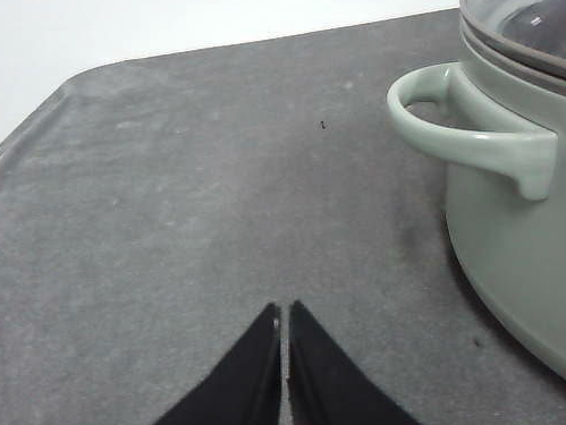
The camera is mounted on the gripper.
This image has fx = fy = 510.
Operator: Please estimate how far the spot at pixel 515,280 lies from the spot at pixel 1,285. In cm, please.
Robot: It's about 32.3 cm.
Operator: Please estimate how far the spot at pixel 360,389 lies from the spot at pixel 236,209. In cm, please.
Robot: It's about 30.2 cm.
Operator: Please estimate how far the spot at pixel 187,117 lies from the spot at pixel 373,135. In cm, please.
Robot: It's about 20.9 cm.
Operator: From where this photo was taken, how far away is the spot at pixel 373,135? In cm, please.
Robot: Looks like 43.9 cm.
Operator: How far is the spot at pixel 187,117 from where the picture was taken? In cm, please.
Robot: It's 54.2 cm away.
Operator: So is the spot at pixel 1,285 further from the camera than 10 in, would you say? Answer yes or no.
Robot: Yes
